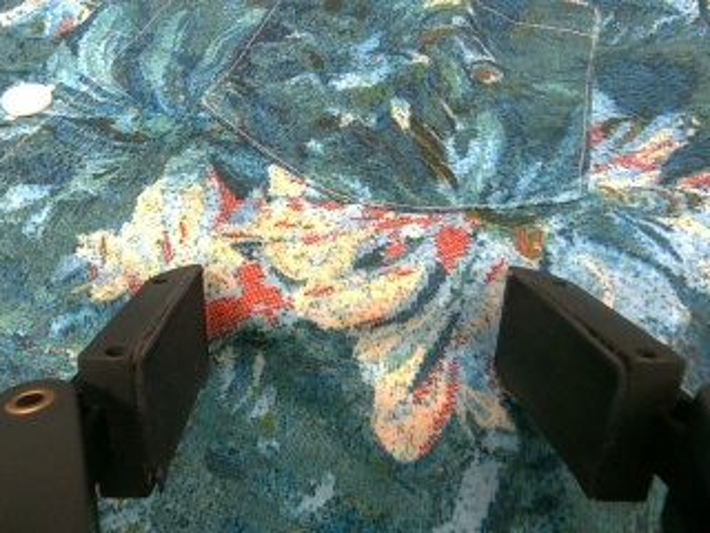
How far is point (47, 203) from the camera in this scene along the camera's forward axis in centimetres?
11.8

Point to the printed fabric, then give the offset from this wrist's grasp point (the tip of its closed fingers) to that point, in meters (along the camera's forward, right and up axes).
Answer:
(340, 243), offset (0.005, -0.002, 0.012)

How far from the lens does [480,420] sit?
0.310ft

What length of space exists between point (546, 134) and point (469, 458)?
9.2cm

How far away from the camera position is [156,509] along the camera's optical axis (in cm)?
9.0

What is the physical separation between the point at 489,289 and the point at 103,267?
92mm

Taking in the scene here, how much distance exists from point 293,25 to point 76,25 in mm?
71

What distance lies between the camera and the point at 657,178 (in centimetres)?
13.5

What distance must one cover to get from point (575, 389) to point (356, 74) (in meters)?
0.111

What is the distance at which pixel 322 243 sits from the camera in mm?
118

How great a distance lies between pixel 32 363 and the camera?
0.100m

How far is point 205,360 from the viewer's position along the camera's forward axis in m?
0.101

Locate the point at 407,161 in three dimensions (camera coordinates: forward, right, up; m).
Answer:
(0.133, 0.014, 0.029)

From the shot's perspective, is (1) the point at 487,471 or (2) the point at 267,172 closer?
(1) the point at 487,471

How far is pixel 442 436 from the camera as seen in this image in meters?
0.100

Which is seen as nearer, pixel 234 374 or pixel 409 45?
pixel 234 374

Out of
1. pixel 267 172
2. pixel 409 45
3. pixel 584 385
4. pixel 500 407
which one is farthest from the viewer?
pixel 409 45

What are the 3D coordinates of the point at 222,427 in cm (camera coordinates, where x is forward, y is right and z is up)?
(9.8, -2.8, -3.4)
